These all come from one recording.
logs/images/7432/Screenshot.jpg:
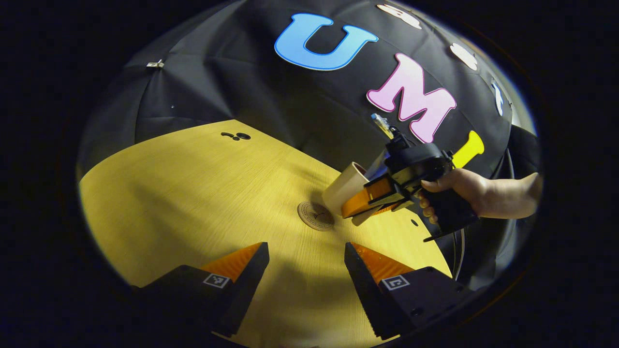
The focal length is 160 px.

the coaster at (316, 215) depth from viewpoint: 33.1 cm.
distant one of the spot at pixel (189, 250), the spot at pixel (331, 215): The spot at pixel (331, 215).
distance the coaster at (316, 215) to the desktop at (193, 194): 25.4 cm.
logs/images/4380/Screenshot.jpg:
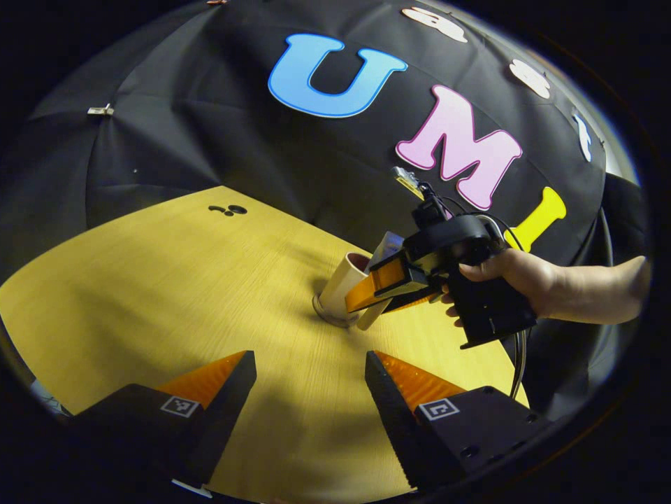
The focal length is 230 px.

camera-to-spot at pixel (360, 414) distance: 20.8 cm.
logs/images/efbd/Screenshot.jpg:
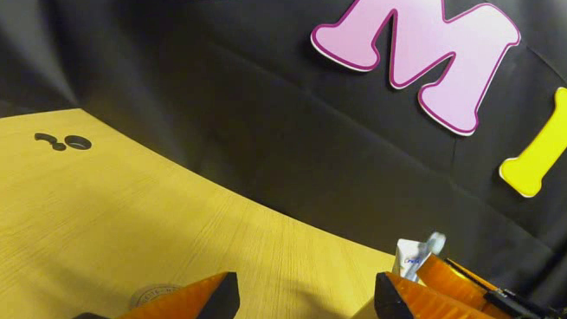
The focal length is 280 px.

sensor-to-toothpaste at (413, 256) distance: 25.1 cm.
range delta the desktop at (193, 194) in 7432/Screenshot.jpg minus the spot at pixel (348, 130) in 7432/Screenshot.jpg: -33.7 cm.
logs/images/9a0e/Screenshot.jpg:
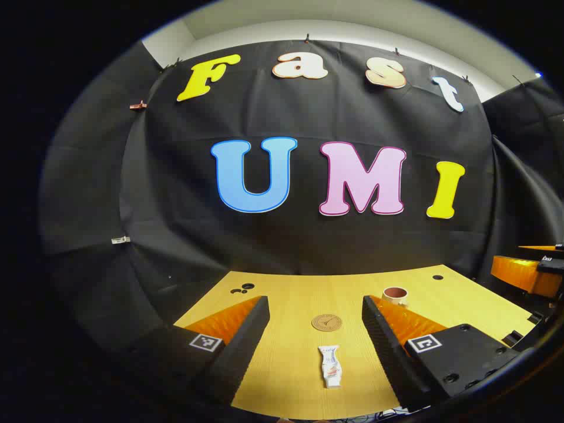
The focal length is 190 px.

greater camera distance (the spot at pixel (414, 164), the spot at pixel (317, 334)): The spot at pixel (414, 164).
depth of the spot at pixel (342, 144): 65.0 cm.
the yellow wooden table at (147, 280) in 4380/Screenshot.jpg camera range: 22.8 cm.
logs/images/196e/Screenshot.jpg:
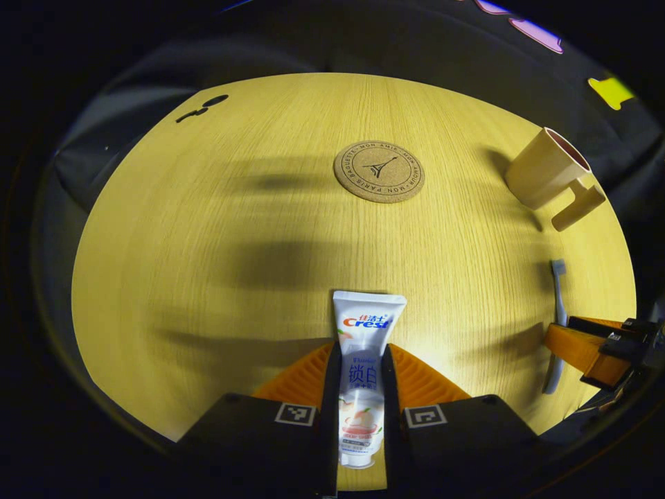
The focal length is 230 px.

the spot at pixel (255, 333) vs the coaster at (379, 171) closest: The spot at pixel (255, 333).
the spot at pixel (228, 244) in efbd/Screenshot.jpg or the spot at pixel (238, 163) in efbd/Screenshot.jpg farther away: The spot at pixel (238, 163) in efbd/Screenshot.jpg.
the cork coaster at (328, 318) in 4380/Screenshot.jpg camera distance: 35.6 cm.
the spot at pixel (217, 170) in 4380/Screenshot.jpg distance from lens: 59.4 cm.
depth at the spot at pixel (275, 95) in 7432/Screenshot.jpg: 49.6 cm.
